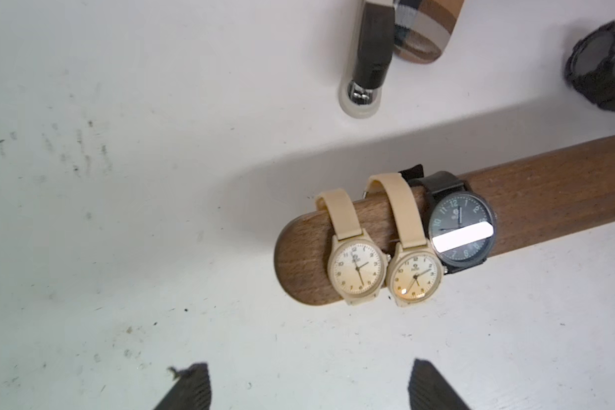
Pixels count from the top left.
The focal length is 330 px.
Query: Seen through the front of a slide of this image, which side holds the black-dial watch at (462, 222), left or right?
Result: Right
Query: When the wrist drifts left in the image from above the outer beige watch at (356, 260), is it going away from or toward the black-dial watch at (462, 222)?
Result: Away from
